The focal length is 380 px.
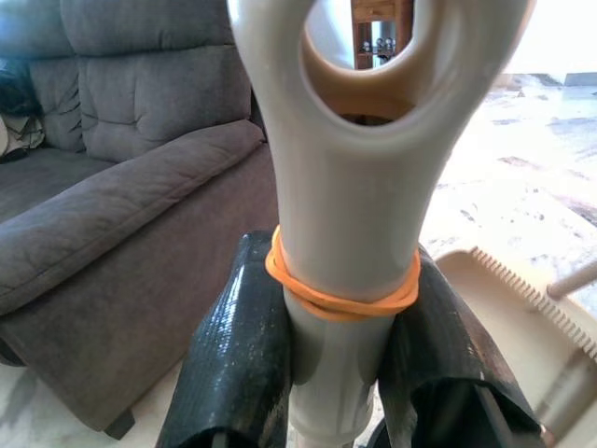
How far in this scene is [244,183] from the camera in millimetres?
907

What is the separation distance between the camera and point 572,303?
1.312 feet

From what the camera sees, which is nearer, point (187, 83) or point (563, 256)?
point (187, 83)

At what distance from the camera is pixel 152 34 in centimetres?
88.1

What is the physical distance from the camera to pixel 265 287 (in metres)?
0.068

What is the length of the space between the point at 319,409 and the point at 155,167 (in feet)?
2.567

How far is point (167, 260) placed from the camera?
31.03 inches

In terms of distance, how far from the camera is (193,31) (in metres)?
0.835

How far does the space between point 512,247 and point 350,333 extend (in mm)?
1243

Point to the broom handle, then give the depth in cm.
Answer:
(349, 186), 6.6 cm

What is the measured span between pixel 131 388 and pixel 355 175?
2.921 feet

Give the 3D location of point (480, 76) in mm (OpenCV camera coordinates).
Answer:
(29, -23, 60)

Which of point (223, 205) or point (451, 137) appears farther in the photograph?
point (223, 205)

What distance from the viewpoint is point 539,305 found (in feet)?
1.256

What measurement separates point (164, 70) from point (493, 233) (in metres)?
1.060

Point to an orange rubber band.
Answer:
(343, 304)

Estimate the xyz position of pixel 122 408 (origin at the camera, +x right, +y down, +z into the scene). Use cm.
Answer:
(-37.7, 39.1, 79.4)

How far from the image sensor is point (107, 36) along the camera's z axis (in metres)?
0.972

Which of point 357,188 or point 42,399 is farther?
point 42,399
